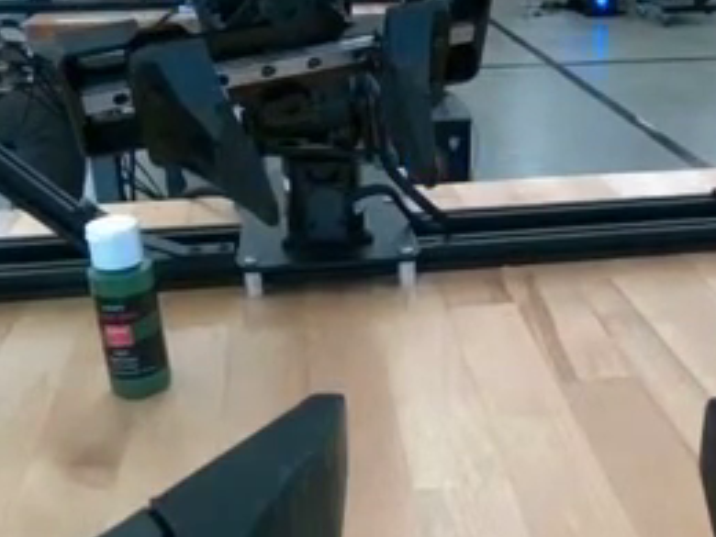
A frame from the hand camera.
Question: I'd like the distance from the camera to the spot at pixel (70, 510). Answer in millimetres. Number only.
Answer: 429

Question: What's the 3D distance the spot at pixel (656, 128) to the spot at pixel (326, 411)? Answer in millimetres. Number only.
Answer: 4052

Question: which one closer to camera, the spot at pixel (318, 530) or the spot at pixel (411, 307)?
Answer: spot at pixel (318, 530)

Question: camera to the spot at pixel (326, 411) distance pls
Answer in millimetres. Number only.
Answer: 98

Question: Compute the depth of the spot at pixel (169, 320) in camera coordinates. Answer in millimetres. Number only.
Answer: 604

